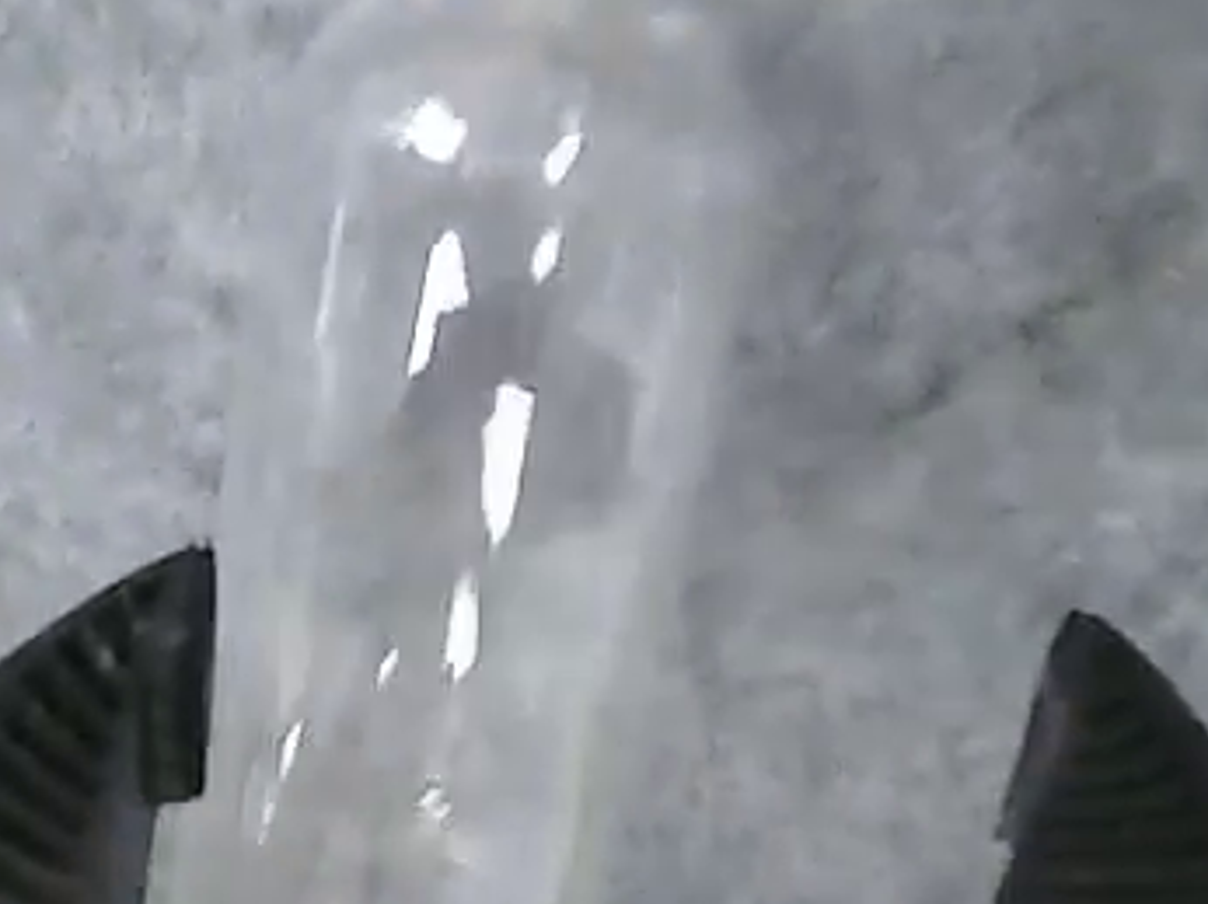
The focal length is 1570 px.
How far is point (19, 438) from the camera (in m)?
0.161
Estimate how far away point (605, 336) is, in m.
0.158
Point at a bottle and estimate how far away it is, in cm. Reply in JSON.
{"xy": [476, 417], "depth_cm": 16.1}
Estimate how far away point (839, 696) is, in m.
0.172
